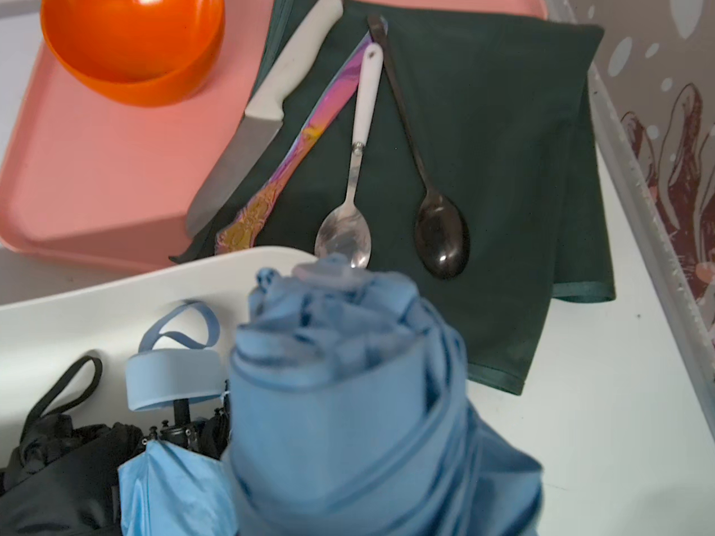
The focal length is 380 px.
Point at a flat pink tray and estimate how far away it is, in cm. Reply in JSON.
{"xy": [90, 172], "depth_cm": 27.5}
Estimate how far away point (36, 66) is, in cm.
28.2
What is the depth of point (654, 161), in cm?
33.0
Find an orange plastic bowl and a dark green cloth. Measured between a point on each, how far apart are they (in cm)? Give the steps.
Orange plastic bowl: pixel (130, 37), depth ≈ 26.6 cm
Dark green cloth: pixel (486, 154), depth ≈ 26.9 cm
Offset in the image plane ≈ 26.3 cm
Depth offset = 26.9 − 26.6 = 0.3 cm
Total distance = √(offset in the image plane² + depth offset²) = √(26.3² + 0.3²) = 26.3 cm
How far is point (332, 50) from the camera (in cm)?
29.2
